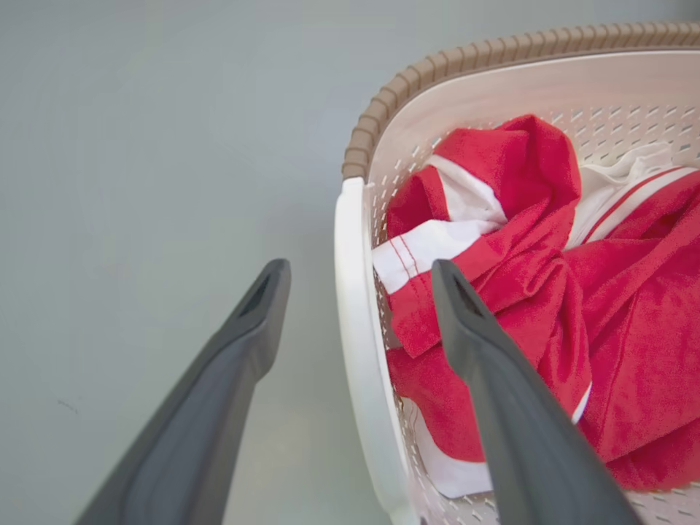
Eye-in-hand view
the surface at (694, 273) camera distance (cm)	17
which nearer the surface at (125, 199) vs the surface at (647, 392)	surface at (647, 392)
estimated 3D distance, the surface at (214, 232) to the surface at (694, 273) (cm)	28
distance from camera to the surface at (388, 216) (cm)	18
